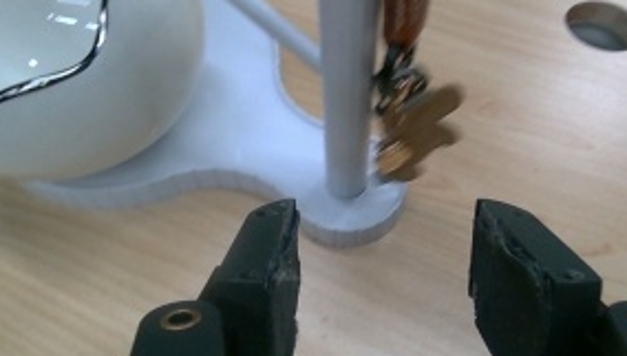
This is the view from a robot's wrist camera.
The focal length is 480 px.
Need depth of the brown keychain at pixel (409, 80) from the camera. 0.166 metres
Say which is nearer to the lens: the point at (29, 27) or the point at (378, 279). the point at (378, 279)
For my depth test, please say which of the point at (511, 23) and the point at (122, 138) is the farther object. the point at (511, 23)
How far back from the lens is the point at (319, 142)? 0.245 metres
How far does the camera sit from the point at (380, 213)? 0.218 metres
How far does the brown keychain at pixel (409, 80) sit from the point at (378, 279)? 0.093 metres
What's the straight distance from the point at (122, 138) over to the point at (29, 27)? 0.110 metres
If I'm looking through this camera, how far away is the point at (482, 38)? 0.300 metres
